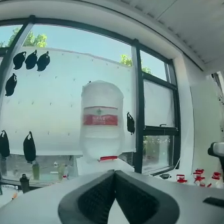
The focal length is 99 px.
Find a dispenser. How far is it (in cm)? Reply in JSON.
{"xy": [100, 128], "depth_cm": 52.0}
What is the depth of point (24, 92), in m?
0.885
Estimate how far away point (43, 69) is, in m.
0.979
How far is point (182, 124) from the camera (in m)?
1.576
